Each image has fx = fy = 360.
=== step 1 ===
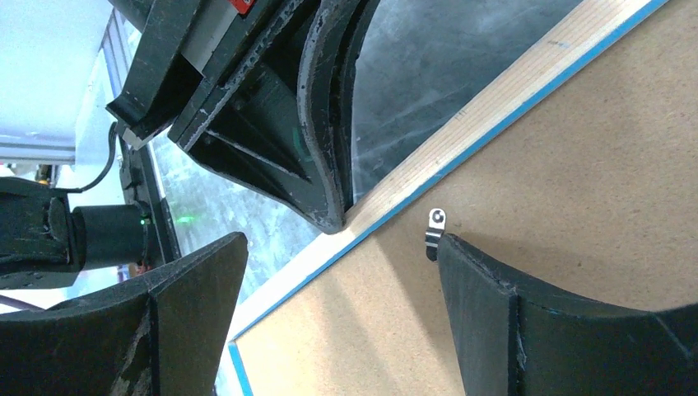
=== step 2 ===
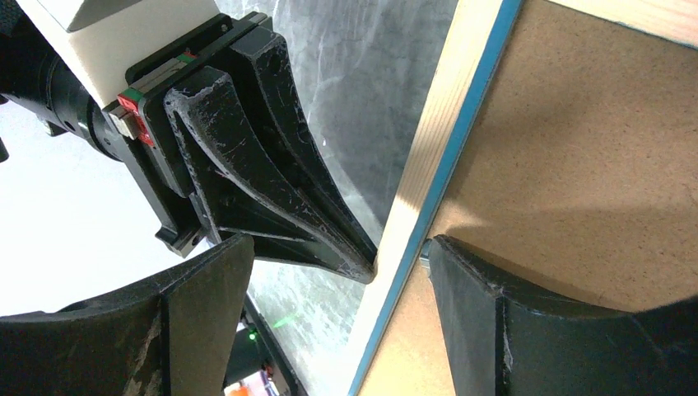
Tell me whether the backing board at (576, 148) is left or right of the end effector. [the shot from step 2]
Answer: Going by the photo, right.
